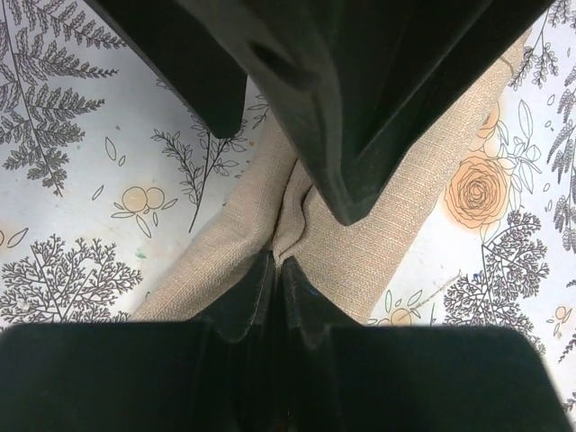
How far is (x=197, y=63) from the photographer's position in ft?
0.374

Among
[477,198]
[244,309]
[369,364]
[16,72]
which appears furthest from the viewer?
[477,198]

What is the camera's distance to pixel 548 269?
0.194 m

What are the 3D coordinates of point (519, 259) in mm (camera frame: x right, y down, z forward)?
(129, 22, 189)

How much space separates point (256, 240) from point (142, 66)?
8.4 cm

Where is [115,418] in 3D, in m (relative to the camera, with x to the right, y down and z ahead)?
(-0.013, 0.016, 0.028)

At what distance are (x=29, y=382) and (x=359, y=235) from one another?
12.6 cm

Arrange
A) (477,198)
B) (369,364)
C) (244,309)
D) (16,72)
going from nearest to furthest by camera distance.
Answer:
(369,364), (244,309), (16,72), (477,198)

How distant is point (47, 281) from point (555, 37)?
0.275 m

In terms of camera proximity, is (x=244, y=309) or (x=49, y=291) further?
(x=49, y=291)

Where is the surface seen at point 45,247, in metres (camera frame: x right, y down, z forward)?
(-0.091, 0.011, 0.135)

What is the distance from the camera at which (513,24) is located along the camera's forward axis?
0.066 m

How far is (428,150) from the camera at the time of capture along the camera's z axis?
14.7cm

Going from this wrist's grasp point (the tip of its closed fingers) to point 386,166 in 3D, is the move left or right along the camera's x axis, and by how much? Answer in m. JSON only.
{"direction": "right", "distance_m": 0.029}

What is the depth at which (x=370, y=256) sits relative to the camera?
0.474 ft

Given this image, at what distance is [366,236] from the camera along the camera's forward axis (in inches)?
5.67

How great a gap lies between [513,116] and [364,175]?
15.0 cm

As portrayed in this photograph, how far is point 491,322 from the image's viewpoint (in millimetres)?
186

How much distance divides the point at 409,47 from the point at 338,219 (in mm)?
49

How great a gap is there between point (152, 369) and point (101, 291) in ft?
0.409

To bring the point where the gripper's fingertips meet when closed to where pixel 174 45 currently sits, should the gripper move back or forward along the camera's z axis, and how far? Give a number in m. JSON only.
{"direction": "back", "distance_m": 0.045}

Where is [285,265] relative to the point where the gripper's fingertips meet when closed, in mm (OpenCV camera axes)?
(3, -1, -22)

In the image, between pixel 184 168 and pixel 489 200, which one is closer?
pixel 184 168

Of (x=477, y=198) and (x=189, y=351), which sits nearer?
(x=189, y=351)

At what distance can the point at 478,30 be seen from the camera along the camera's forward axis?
69mm

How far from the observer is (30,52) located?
0.430 feet

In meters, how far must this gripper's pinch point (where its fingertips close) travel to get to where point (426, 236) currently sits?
0.078
